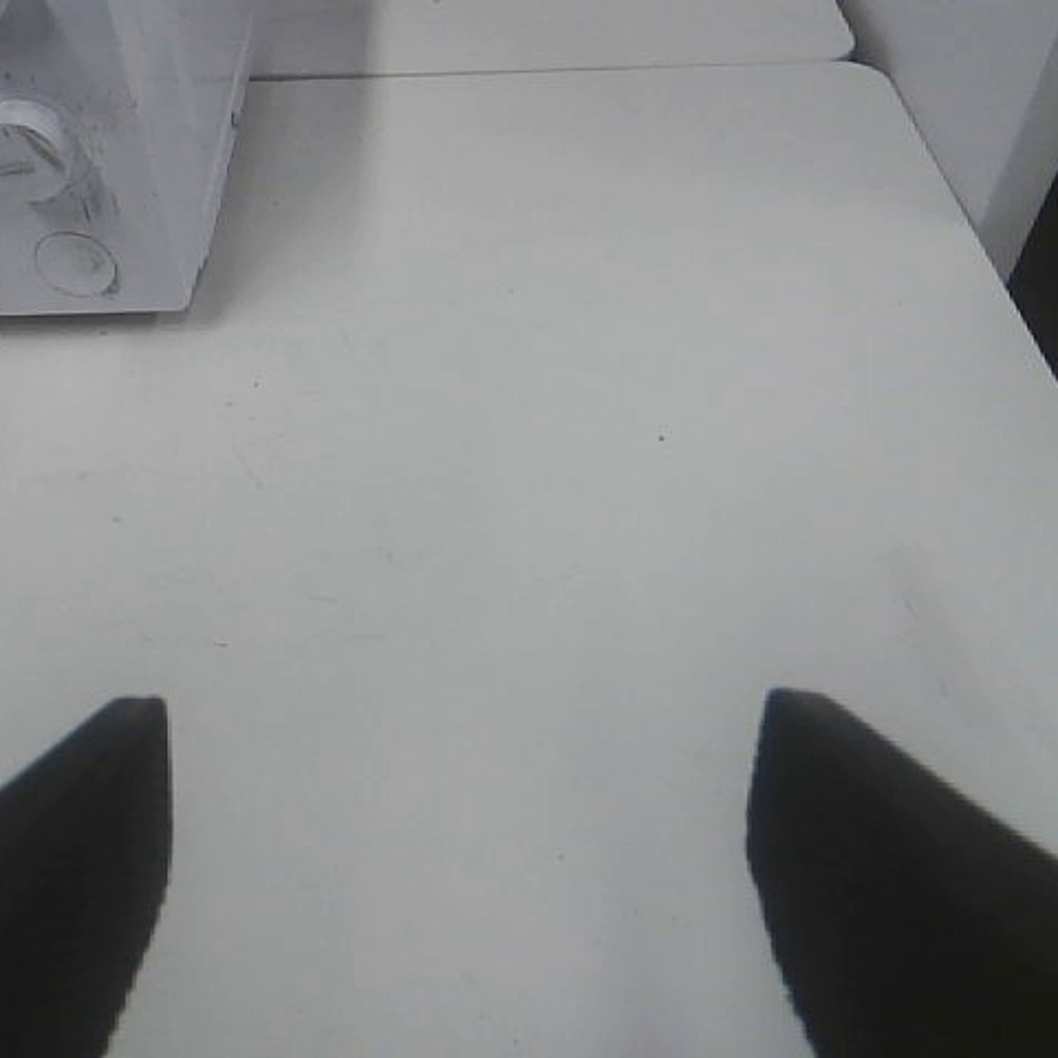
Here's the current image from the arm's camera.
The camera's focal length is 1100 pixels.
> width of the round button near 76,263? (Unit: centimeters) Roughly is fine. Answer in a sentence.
I'd say 4 centimetres.
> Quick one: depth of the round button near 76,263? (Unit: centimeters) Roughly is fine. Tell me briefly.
Looks like 50 centimetres.
